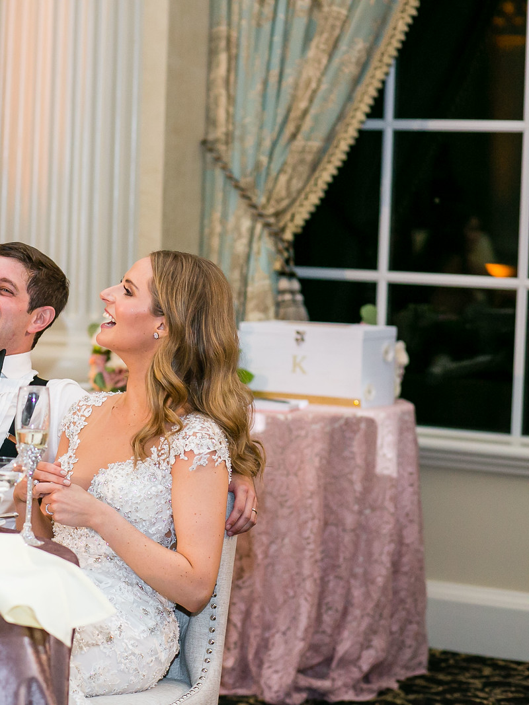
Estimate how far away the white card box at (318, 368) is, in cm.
535.1
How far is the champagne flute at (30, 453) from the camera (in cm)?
388.0
